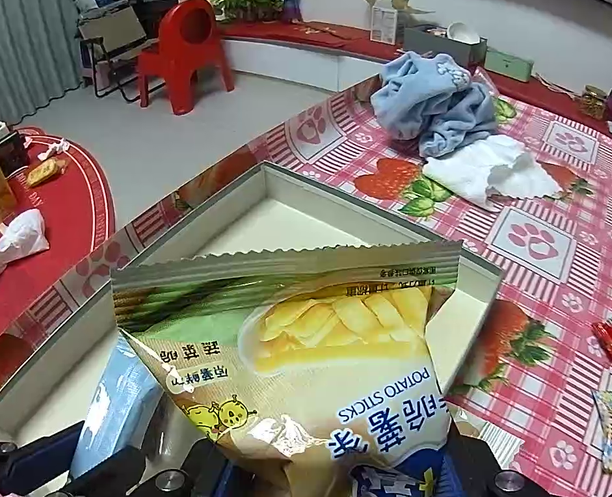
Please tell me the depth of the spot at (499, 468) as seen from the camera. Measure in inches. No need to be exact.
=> About 3 inches
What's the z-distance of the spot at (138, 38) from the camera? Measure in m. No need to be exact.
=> About 2.16 metres
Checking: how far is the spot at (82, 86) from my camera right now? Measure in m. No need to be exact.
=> About 2.48 metres
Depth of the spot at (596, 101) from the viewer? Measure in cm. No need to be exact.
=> About 103 centimetres
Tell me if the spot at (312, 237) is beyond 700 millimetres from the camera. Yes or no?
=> No
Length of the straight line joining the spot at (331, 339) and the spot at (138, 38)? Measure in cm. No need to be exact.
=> About 271 centimetres
